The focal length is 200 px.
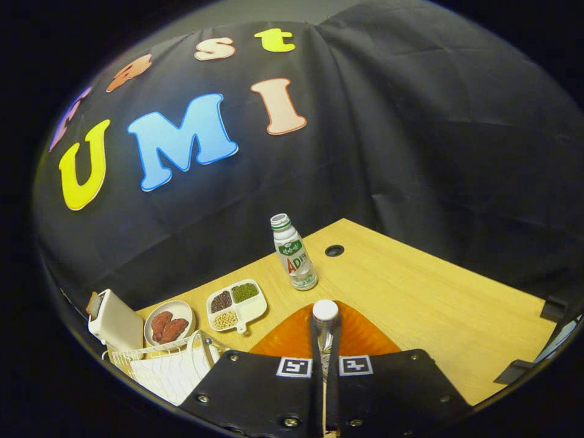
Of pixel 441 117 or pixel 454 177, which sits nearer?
pixel 441 117

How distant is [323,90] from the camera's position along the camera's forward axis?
0.719m

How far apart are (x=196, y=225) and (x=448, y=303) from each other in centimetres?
75.0

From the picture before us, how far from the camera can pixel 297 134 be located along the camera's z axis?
2.451 ft

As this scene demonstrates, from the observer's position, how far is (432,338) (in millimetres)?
206

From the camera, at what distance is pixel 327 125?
78.3cm

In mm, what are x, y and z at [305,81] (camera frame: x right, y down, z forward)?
(19, -711, 693)

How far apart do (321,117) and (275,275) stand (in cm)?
74.8

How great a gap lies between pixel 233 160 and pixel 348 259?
53.7 cm

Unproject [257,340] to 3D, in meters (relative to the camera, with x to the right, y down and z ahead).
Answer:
(-0.084, 0.277, 0.329)

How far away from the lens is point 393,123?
2.078 feet

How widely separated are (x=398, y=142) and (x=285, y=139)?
45.0cm

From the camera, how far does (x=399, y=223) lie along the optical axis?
2.660 ft

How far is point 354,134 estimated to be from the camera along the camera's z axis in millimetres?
799

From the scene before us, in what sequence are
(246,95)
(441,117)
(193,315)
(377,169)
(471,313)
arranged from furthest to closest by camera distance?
(377,169), (246,95), (441,117), (193,315), (471,313)

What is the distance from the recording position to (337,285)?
0.427 meters

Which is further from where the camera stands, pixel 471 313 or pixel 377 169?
pixel 377 169
